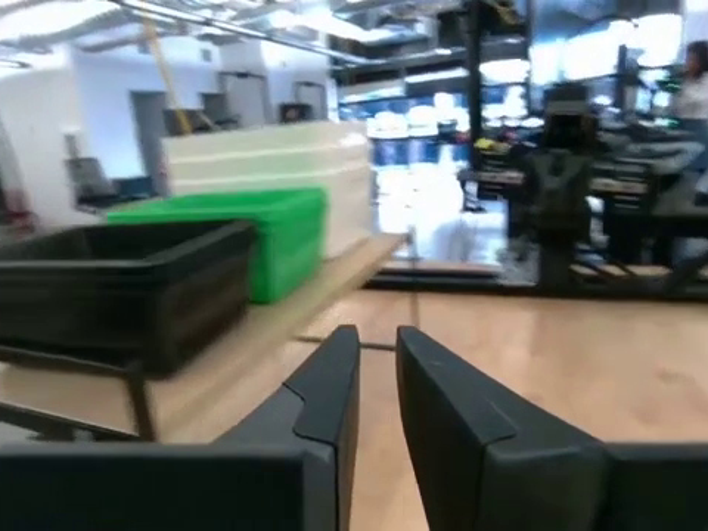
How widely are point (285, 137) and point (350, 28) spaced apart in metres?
5.065

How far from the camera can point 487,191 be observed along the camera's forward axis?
0.584m

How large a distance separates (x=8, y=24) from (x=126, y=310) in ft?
19.681

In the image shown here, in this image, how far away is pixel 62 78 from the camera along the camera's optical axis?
4.919 meters

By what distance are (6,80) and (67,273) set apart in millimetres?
6071

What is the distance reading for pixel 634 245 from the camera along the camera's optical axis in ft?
3.280

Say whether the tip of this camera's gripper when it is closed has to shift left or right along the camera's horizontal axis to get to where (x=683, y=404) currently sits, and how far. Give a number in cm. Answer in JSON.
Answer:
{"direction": "right", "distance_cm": 29.4}

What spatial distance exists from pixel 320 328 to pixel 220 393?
453 mm

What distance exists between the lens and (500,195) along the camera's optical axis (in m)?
0.582

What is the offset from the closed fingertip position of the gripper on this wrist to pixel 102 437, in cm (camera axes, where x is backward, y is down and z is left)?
(-9.8, 5.7, 11.9)

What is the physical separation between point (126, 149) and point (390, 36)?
10.134ft

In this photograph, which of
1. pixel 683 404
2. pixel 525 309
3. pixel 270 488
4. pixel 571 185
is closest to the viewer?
pixel 270 488

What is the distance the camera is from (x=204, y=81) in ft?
16.666

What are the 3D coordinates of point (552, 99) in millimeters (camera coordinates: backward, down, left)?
(-574, -197, -235)

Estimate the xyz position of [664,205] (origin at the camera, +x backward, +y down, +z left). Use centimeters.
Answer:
(-99.4, -12.2, -63.4)

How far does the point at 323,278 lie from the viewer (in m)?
0.403

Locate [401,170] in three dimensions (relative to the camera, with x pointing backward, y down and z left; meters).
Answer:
(-4.825, -0.954, -0.474)

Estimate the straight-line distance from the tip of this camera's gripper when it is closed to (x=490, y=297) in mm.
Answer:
683

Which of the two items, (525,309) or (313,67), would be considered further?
(313,67)

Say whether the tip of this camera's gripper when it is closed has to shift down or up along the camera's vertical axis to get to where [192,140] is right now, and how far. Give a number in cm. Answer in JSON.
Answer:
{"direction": "up", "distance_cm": 14.1}

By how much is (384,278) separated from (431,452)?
76.8 centimetres

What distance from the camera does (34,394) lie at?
0.239 metres

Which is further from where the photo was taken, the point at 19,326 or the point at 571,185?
the point at 571,185

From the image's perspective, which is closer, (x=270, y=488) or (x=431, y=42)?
(x=270, y=488)

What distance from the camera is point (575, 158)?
523 millimetres

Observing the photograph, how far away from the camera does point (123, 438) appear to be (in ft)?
0.665

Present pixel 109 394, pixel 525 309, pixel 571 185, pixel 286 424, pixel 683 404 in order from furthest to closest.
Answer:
pixel 525 309
pixel 571 185
pixel 683 404
pixel 109 394
pixel 286 424
